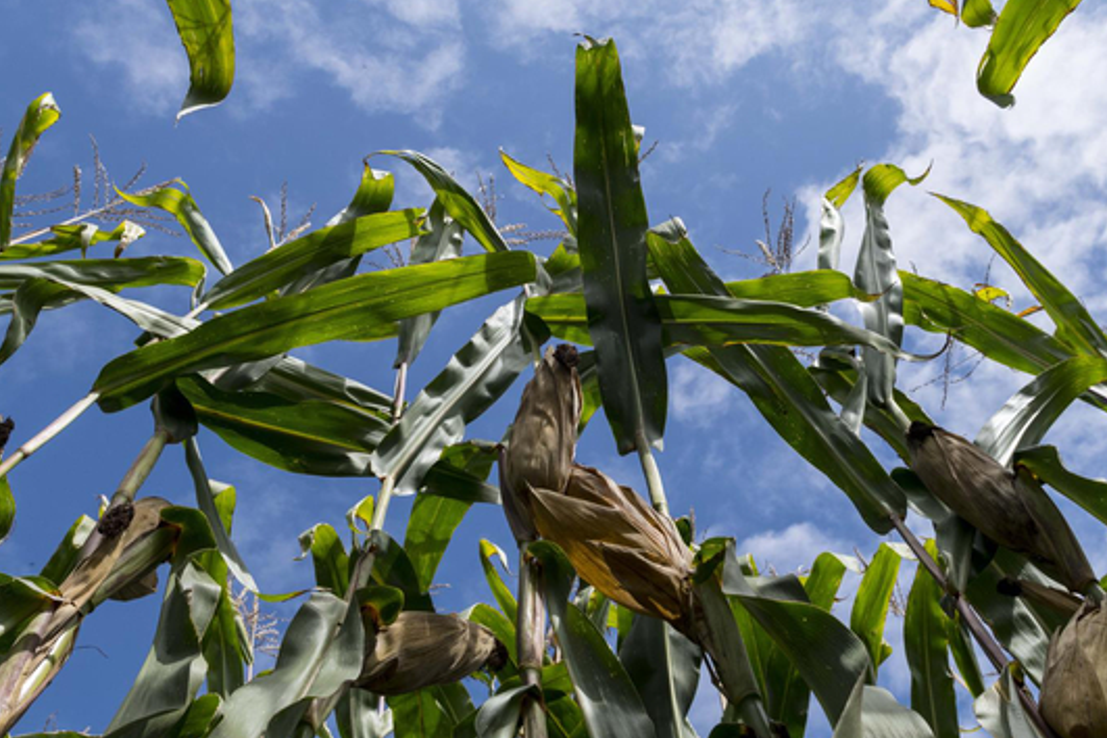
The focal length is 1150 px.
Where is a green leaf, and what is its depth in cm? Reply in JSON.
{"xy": [309, 320], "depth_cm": 139.9}
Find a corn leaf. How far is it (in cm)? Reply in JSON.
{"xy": [616, 253], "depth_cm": 138.2}
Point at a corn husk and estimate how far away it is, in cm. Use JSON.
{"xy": [540, 438], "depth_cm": 113.8}
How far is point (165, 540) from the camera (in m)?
1.191
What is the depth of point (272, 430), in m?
1.435
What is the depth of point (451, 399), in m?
1.364
